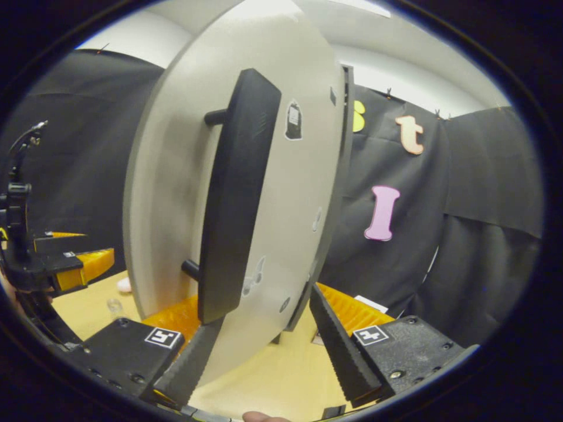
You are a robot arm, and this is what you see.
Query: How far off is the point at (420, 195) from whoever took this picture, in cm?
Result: 73.7 cm.
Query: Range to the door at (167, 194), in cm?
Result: 8.6 cm.
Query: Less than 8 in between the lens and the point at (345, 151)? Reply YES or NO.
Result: NO.
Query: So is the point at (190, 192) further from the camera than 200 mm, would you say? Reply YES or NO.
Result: NO.
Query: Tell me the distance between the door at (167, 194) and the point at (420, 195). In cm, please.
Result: 99.6 cm.
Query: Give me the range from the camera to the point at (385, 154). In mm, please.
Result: 771 mm.
